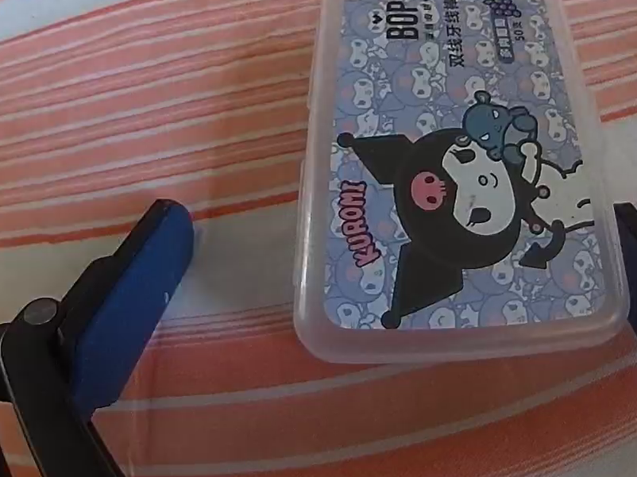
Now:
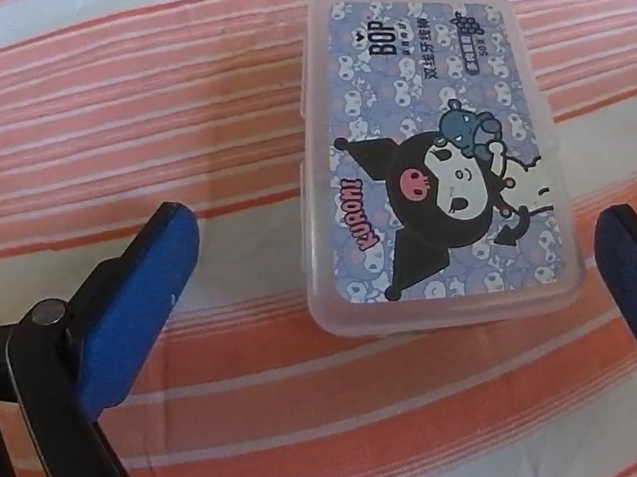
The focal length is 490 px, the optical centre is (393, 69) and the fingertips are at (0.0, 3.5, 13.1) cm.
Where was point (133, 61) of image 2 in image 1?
[148, 47]
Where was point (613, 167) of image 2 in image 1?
out of view
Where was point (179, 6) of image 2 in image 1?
out of view
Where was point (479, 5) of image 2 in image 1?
out of view
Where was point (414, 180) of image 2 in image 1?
[428, 185]
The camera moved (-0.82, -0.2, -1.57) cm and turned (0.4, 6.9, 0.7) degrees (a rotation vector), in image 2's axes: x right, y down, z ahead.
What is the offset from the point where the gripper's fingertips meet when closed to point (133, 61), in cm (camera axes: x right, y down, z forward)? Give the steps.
Same point in image 1: (148, 47)
Lens distortion: noticeable, but triangulation still works here
Corrected for the turn = (148, 47) rotated by (-0.4, -6.9, -0.7) degrees = (69, 53)
Parallax in x = 69 - 133 = -64 px
Pixels from centre = 69 - 393 = -324 px
Depth = (focal length · move right - pixels from centre · move ahead) / parallax = (490 · (-0.82) - (-324) · (-1.57)) / (-64) = (-401.8 - 508.68) / (-64) = -910.48 / (-64) = 14.2 cm
Right of the camera ≈ -8.4 cm
Down from the camera ≈ -0.3 cm
From the fingertips = (right, down, depth) - fingertips = (-8.4, -0.3, 14.2) - (0.0, 3.5, 13.1) = (-8.4, -3.8, 1.1) cm
Between the fingers? no
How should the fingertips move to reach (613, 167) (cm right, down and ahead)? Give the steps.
Same point in image 1: out of view, so can't triangulate
Depth ≈ 14.6 cm
Right of the camera ≈ 7.2 cm
Down from the camera ≈ 3.2 cm
From the fingertips = (right, down, depth) - fingertips = (7.2, 3.2, 14.6) - (0.0, 3.5, 13.1) = (7.2, -0.3, 1.5) cm
Between the fingers? no
